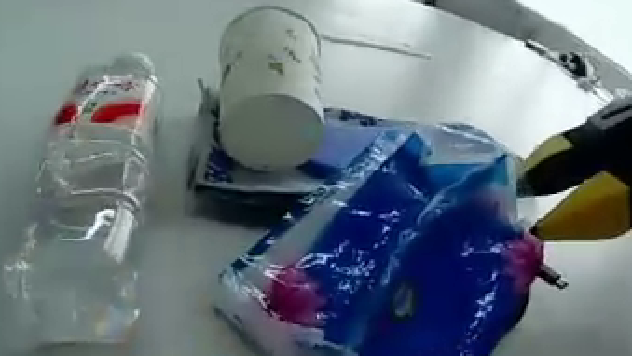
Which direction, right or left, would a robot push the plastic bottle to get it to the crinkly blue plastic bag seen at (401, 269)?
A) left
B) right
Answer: B
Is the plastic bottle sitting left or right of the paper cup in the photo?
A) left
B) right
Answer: A
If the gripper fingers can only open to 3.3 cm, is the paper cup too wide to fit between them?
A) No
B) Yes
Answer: B
